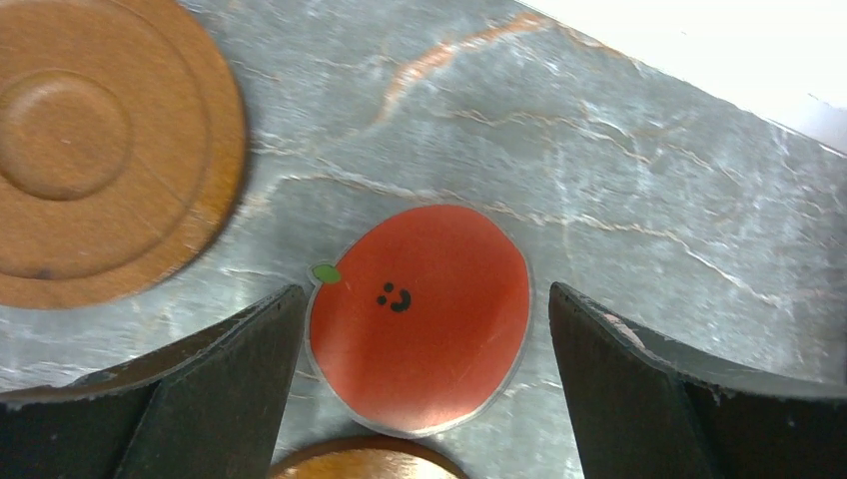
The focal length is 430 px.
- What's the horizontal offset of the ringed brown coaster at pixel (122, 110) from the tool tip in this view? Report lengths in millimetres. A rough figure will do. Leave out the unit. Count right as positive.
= -96
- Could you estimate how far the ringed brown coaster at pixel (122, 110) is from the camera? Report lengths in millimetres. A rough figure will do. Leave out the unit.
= 136
